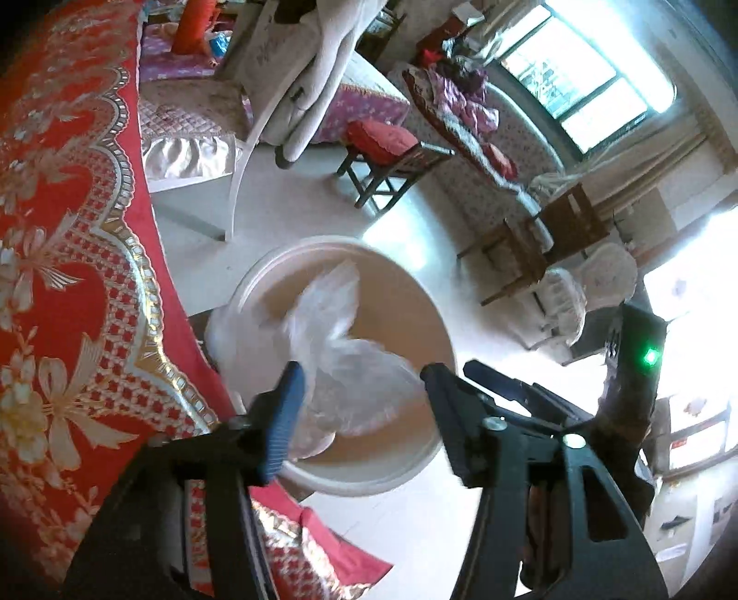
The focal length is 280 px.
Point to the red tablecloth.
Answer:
(69, 277)

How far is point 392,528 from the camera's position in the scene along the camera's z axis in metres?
0.823

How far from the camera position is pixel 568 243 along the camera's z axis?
1.515 meters

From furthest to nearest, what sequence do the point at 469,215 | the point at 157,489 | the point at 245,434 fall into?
1. the point at 469,215
2. the point at 245,434
3. the point at 157,489

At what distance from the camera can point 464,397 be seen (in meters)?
0.097

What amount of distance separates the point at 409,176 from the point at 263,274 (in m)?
1.306

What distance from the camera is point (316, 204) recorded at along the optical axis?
1274 mm

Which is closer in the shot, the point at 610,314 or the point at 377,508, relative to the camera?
the point at 377,508

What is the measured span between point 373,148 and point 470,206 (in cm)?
108.5

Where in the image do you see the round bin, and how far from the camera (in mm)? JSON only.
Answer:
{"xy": [415, 466], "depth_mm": 245}

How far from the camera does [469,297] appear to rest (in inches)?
65.24

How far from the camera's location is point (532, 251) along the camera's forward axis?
1526 millimetres

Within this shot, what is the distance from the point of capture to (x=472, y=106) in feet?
6.077

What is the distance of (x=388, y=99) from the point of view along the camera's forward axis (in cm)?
131.5

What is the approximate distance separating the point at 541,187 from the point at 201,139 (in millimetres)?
2405

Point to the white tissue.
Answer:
(342, 351)

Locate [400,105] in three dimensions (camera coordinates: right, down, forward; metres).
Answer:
(0.211, -1.186, 1.416)

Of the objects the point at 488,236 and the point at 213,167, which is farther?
the point at 488,236

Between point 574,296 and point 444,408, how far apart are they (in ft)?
6.940

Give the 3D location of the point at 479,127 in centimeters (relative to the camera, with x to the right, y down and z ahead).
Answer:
(96.5, -148.7, 195.3)
